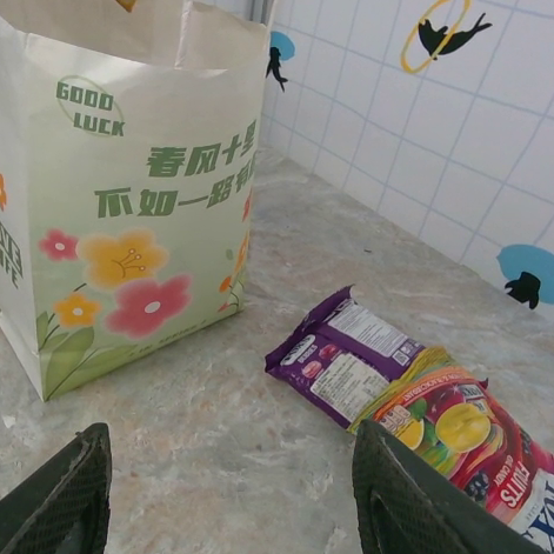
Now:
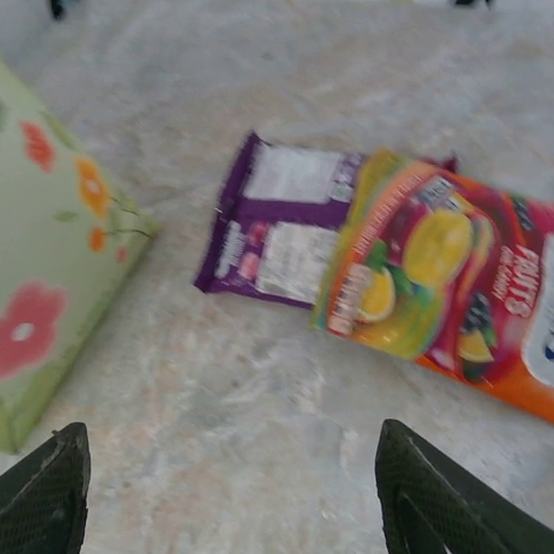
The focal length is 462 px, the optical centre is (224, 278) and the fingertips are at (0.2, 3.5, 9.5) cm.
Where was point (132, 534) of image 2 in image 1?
[121, 515]
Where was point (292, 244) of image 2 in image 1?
[351, 371]
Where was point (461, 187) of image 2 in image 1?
[489, 400]
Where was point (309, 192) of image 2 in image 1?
[377, 345]
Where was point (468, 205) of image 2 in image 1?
[491, 413]
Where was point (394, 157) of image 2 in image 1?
[448, 355]
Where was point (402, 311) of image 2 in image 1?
[424, 454]
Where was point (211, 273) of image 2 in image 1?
[278, 359]
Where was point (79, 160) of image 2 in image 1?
[248, 230]
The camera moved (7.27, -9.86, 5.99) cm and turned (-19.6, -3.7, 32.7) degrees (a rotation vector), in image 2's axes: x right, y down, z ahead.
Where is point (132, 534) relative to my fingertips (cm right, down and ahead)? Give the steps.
Same point in image 1: (121, 515)
Lens distortion: small
Corrected for the turn = (121, 515) rotated by (19.6, 3.7, -32.7) degrees = (247, 353)
Parallax in y = 353 - 534 = -181 px
Pixels from centre = 353 - 278 = 75 px
Depth = (focal length * move down - pixels from centre * move ahead) / parallax = (462 * (-9.86) - 75 * 5.99) / (-181) = (-4555.32 - 449.25) / (-181) = -5004.57 / (-181) = 27.6 cm
Right of the camera ~ -5.6 cm
Down from the camera ~ 15.4 cm
Offset = (right, down, depth) - fingertips = (-5.6, 15.4, 27.6) - (0.2, 3.5, 9.5) = (-5.8, 11.9, 18.1) cm
Between the fingers? no
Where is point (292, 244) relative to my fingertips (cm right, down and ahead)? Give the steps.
Same point in image 1: (351, 371)
Lens distortion: small
Corrected for the turn = (351, 371) rotated by (19.6, 3.7, -32.7) degrees = (371, 124)
Parallax in y = 124 - 244 = -120 px
Pixels from centre = 124 - 278 = -154 px
Depth = (focal length * move down - pixels from centre * move ahead) / parallax = (462 * (-9.86) - (-154) * 5.99) / (-120) = (-4555.32 - (-922.46)) / (-120) = -3632.86 / (-120) = 30.3 cm
Right of the camera = (x - centre x) * depth / focal length = (292 - 224) * 30.3 / 462 = 4.5 cm
Down from the camera = (y - centre y) * depth / focal length = (244 - 278) * 30.3 / 462 = -2.2 cm
Offset = (right, down, depth) - fingertips = (4.5, -2.2, 30.3) - (0.2, 3.5, 9.5) = (4.3, -5.7, 20.8) cm
Between the fingers? no
